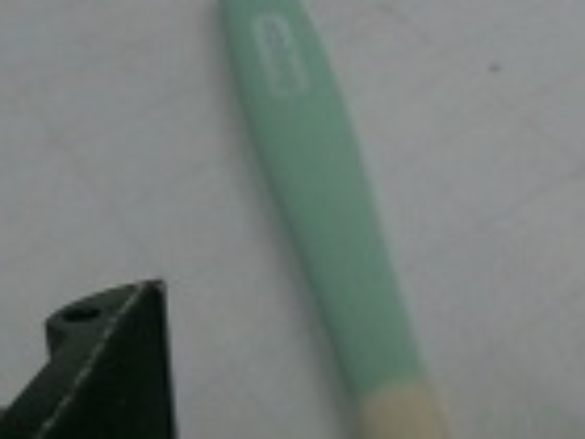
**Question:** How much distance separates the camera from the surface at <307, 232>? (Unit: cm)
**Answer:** 14.9

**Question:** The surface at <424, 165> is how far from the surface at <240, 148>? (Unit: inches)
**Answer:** 1.3

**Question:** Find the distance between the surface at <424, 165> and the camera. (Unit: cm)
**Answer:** 16.1

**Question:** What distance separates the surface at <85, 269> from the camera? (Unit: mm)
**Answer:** 150

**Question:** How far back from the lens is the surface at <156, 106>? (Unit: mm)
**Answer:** 176

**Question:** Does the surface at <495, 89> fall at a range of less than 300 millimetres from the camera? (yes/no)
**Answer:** Yes.

